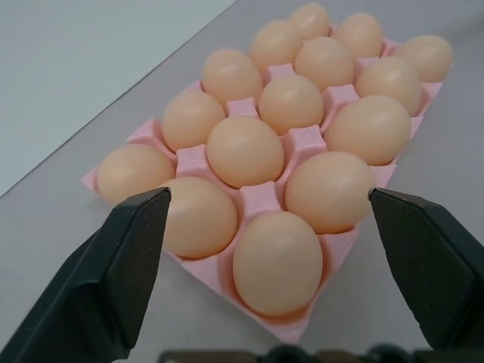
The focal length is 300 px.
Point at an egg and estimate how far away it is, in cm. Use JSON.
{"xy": [277, 255], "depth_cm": 11.4}
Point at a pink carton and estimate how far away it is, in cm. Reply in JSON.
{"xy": [254, 200], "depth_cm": 14.2}
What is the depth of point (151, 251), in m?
0.082
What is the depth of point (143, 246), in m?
0.075
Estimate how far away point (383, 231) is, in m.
0.094
